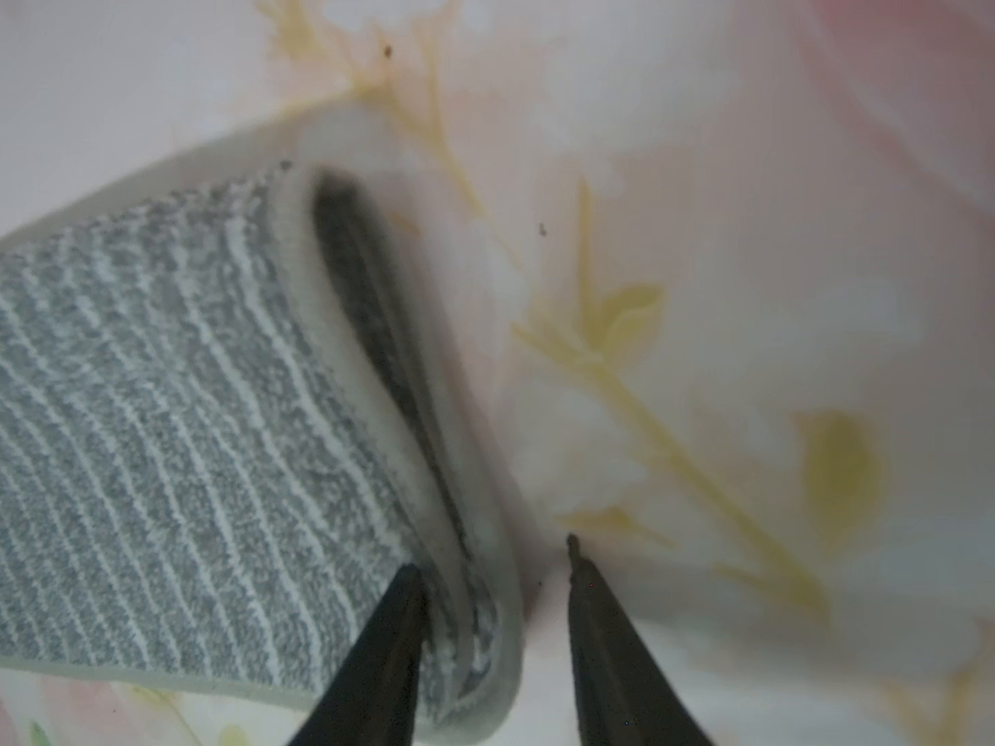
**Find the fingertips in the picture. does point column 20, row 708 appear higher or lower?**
Lower

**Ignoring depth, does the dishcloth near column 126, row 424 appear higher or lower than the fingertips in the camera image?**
Higher

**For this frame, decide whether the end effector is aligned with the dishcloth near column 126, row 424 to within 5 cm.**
No

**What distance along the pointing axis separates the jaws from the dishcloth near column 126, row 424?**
Around 2.8 cm

